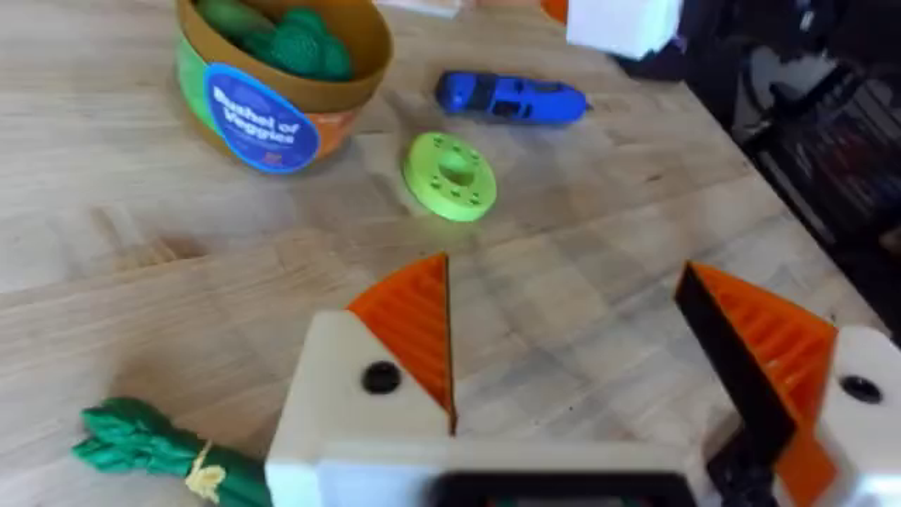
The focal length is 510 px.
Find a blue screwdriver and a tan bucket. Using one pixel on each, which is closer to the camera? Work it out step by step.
Blue screwdriver: pixel (510, 97), depth ≈ 53.1 cm
Tan bucket: pixel (268, 120), depth ≈ 32.0 cm
Compare the depths: 32.0 < 53.1
Answer: tan bucket
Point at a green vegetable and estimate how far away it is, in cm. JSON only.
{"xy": [141, 448], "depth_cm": 23.5}
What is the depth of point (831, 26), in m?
0.289
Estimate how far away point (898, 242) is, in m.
1.688
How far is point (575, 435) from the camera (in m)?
0.387
